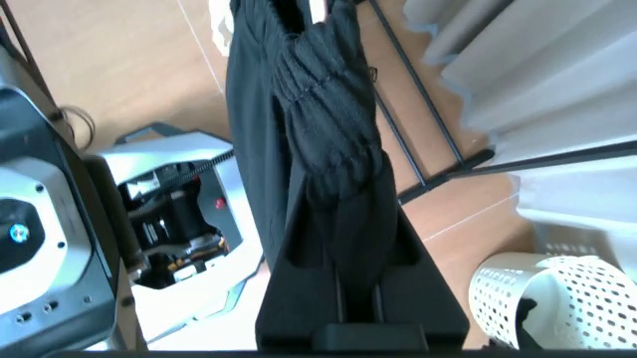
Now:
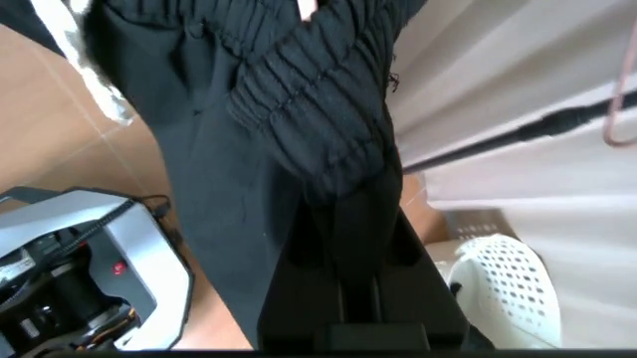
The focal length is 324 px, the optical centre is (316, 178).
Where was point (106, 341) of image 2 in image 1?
[199, 261]
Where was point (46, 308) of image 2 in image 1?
[161, 222]
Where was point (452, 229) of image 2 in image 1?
[540, 243]
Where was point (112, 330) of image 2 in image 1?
[204, 253]
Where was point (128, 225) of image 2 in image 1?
[231, 169]
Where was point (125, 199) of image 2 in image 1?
[232, 147]
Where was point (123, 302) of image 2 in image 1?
[217, 233]
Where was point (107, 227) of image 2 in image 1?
[216, 167]
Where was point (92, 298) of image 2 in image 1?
[194, 223]
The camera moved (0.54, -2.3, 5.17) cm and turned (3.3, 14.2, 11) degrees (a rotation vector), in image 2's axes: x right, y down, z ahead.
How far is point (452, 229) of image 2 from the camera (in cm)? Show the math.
Same point in image 1: (540, 243)
Lens distortion: small
Without the rotation = (540, 243) rotated by (-3.3, -14.2, -11) degrees = (447, 221)
Shift in y = 221 - 229 = -8 px, too small to triangulate
Estimated depth ~ 129.0 cm
